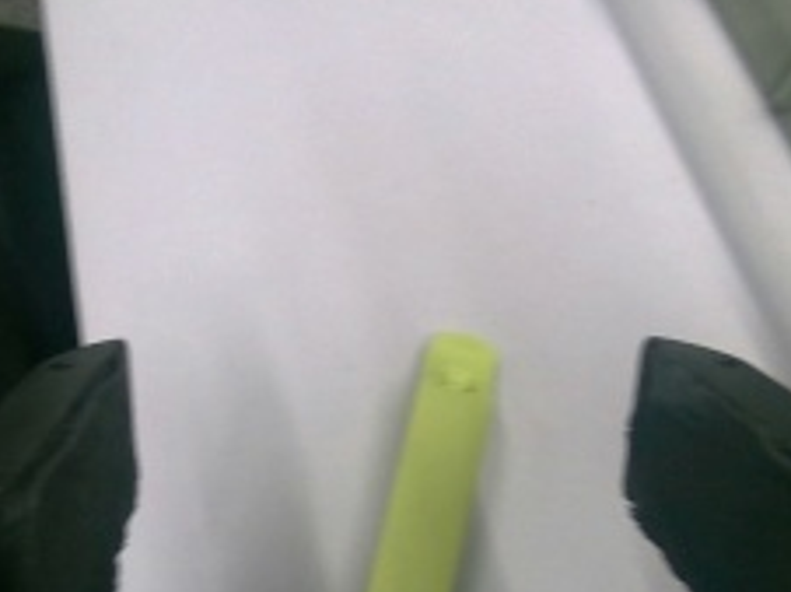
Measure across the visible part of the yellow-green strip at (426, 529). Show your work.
True size ≈ 1.4 cm
Opposite edges: (381, 518), (463, 538)
Size in pixels = √((463 − 381)² + (538 − 518)²) = 84 px
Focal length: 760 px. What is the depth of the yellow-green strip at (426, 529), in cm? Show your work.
Depth = focal length × true size / size in pixels = 760 × 1.4 / 84 = 12.7 cm
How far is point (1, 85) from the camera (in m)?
0.298
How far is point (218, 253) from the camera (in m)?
0.157
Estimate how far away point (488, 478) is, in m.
0.138
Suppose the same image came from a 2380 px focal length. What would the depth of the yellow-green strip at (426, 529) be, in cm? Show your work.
Depth = focal length × true size / size in pixels = 2380 × 1.4 / 84 = 39.7 cm
